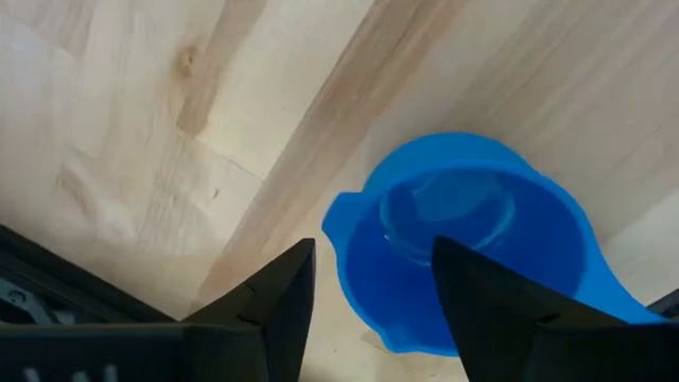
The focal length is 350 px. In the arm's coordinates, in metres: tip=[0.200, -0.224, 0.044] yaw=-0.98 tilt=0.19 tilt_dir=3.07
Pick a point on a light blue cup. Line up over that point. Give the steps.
Light blue cup: at (453, 187)
Going straight down, the gripper lands at: (378, 185)
Error right in the picture ≈ 0.031 m
Error up in the picture ≈ 0.003 m
Picture right, in the arm's axes = (cos(yaw), sin(yaw)) = (cos(-0.98), sin(-0.98)) = (0.557, -0.830)
Picture up, in the arm's axes = (-sin(yaw), cos(yaw)) = (0.830, 0.557)
Move = error right · picture right + error up · picture up = 0.031 · (0.557, -0.830) + 0.003 · (0.830, 0.557) = (0.020, -0.024) m
Goal = tip + move = (0.200, -0.224) + (0.020, -0.024) = (0.220, -0.248) m
Distance to move = √(0.020² + (-0.024)²) = 0.031 m
Lined up before moving (within 0.02 m)? 0.031 ≥ 0.02, so no
